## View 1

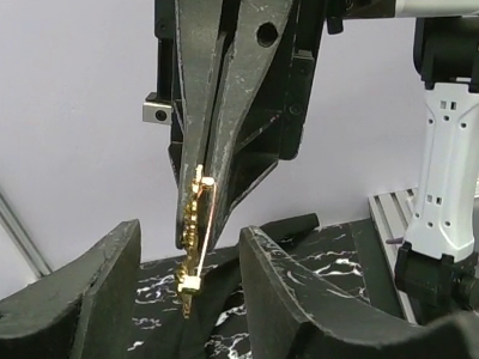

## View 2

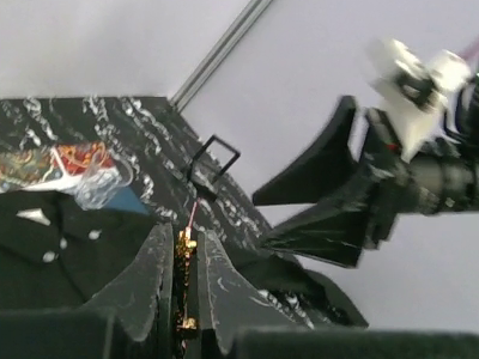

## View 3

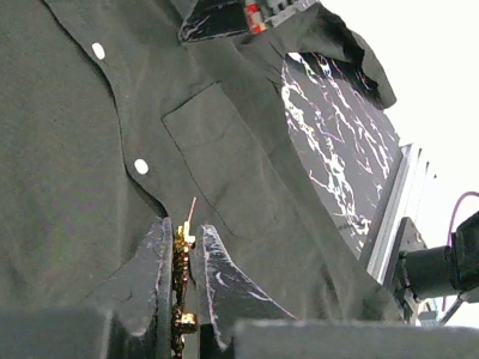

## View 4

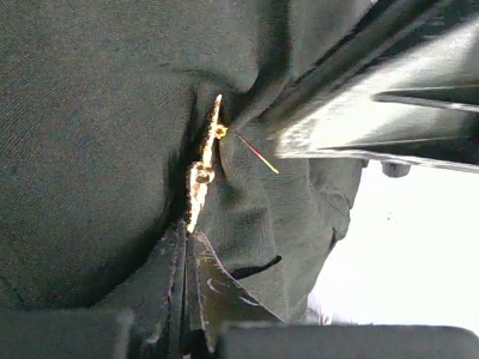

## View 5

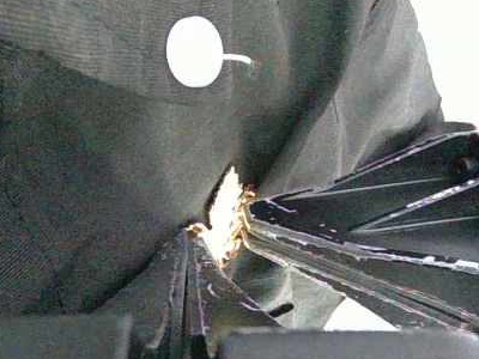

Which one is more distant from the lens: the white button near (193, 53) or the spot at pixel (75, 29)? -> the white button near (193, 53)
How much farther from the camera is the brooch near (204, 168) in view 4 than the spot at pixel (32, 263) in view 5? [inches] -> 2.7 inches
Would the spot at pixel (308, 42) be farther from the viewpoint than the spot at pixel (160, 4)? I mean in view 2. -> yes
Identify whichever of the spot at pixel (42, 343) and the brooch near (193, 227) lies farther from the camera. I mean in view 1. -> the brooch near (193, 227)
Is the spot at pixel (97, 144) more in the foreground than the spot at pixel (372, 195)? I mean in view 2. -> no
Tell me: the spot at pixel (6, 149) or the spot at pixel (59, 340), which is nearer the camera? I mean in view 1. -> the spot at pixel (59, 340)
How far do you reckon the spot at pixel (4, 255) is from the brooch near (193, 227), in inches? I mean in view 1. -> 37.4 inches
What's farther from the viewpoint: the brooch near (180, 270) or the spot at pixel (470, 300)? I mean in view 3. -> the spot at pixel (470, 300)
